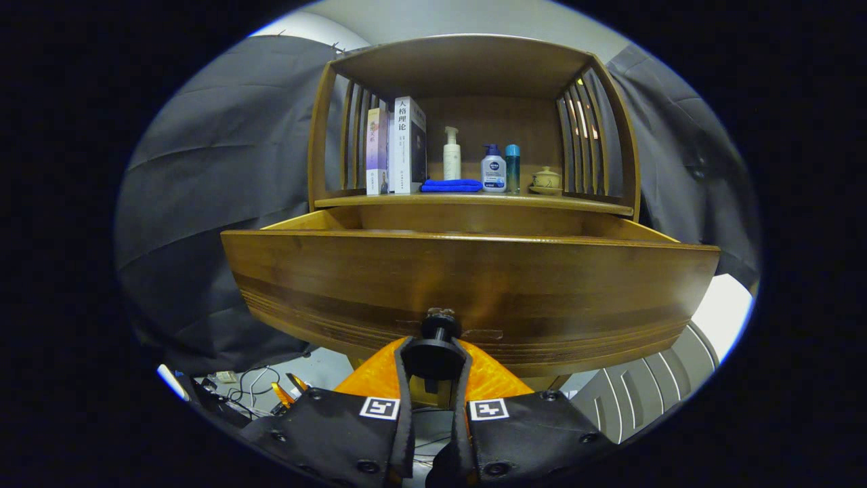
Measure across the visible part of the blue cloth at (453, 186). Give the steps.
Actual size ≈ 13.0 cm
Edge pixels: (421, 186), (481, 186)
Apparent size = 481 - 421 = 60 px
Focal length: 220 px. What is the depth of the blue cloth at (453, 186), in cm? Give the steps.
Depth = focal length × actual size / apparent size = 220 × 13.0 / 60 = 47.7 cm
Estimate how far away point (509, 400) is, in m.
0.063
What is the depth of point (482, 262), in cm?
13.4
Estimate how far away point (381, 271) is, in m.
0.149
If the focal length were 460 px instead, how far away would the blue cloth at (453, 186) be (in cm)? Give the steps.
Depth = focal length × actual size / apparent size = 460 × 13.0 / 60 = 99.7 cm
